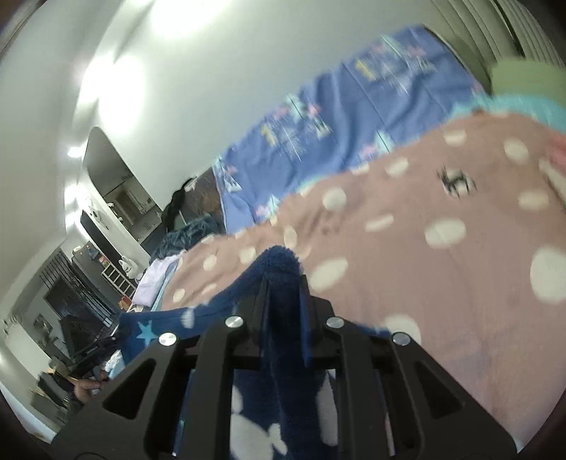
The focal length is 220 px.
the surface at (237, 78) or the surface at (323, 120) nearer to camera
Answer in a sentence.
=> Measured from the camera, the closer of the surface at (237, 78) and the surface at (323, 120) is the surface at (323, 120).
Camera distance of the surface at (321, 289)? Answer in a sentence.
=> The depth of the surface at (321, 289) is 315 mm.
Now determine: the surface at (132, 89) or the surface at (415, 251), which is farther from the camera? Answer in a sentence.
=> Seen from the camera, of the surface at (132, 89) and the surface at (415, 251) the further one is the surface at (132, 89).
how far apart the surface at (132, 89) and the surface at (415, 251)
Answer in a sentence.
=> The surface at (132, 89) and the surface at (415, 251) sit about 2129 mm from each other.
